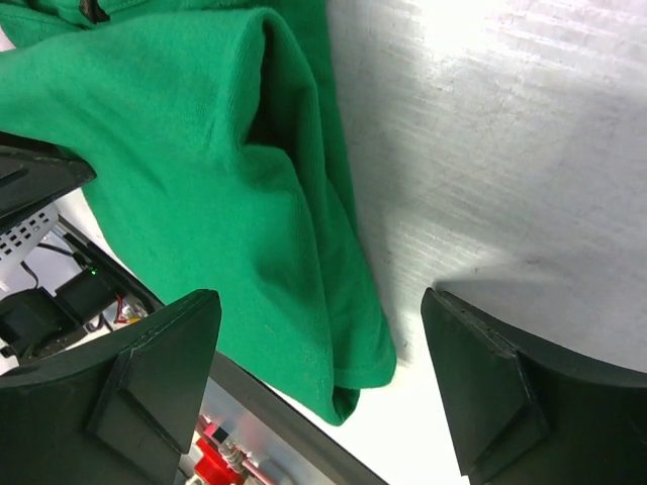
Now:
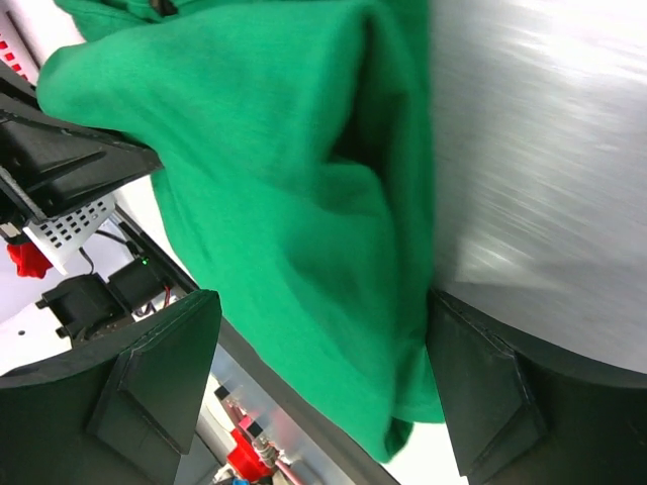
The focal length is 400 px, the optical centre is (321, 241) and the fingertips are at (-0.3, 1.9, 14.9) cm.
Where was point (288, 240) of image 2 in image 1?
[228, 226]
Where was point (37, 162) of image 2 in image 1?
out of view
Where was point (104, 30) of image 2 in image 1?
[34, 35]
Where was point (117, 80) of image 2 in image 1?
[54, 83]
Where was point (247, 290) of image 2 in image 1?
[197, 283]
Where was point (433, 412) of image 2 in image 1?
[371, 376]
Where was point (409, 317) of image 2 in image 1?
[338, 287]
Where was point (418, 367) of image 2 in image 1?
[358, 335]
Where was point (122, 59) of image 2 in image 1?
[58, 62]
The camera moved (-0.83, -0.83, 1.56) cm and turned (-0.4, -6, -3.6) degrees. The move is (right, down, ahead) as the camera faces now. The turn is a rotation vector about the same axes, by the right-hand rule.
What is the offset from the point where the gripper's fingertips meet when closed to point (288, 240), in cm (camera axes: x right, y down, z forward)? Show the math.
Match in image 1: (228, 226)
Lens distortion: small
Without the rotation = (228, 226) rotated by (0.4, 6, 3.6) degrees = (272, 219)
Shift in y = 219 − 240 = -21 px
Pixels from centre = 219 − 241 = -22 px
Depth = (focal length × move down − pixels from centre × move ahead) / shift = (400 × (-0.83) − (-22) × 1.56) / (-21) = (-332 − (-34.32)) / (-21) = -297.68 / (-21) = 14.2 cm
Right of the camera = (x − centre x) × depth / focal length = (288 − 321) × 14.2 / 400 = -1.2 cm
Down from the camera = (y − centre y) × depth / focal length = (240 − 241) × 14.2 / 400 = 0.0 cm
From the fingertips = (right, down, depth) − fingertips = (-1.2, 0.0, 14.2) − (-0.3, 1.9, 14.9) = (-0.9, -1.9, -0.7) cm
If I closed now, would that point be between the fingertips? maybe
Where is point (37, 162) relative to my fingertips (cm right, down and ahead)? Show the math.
Match in image 1: out of view, so can't triangulate
Estimated depth ≈ 23.0 cm
Right of the camera ≈ -16.6 cm
Down from the camera ≈ -4.6 cm
From the fingertips = (right, down, depth) − fingertips = (-16.6, -4.6, 23.0) − (-0.3, 1.9, 14.9) = (-16.3, -6.5, 8.1) cm
If I closed now, would that point be between the fingertips? no
